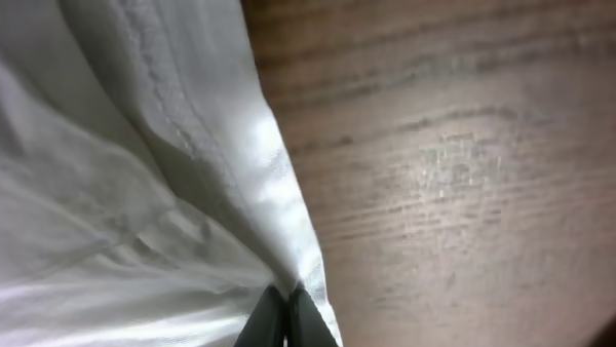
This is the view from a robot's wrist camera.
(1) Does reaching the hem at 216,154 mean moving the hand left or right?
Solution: Left
